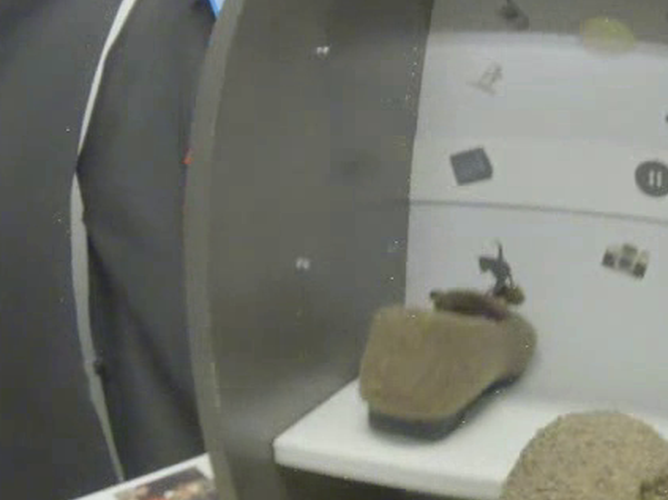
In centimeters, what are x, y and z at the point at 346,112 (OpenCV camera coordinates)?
(0.3, -11.9, 38.0)

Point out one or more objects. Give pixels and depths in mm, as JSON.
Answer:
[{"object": "shoe cabinet", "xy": [292, 202], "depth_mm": 324}]

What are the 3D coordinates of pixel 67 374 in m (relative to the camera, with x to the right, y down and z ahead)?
(-0.510, 0.209, 0.853)

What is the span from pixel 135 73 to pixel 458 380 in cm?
90.4

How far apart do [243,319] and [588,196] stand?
0.340 meters

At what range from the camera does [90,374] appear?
2.971 feet

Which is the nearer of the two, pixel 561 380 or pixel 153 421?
pixel 561 380

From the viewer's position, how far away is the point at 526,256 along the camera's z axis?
46.7 centimetres

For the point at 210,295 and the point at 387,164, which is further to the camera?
the point at 387,164

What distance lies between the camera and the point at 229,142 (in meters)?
0.268

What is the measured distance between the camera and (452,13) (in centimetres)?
50.7

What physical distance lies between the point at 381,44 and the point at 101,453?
0.916 m

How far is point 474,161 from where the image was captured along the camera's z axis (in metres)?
0.489

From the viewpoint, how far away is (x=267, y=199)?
0.988ft

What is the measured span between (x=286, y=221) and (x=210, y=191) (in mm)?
71

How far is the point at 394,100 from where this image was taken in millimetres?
457

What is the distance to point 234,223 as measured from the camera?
10.83 inches

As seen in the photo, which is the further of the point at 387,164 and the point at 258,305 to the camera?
the point at 387,164
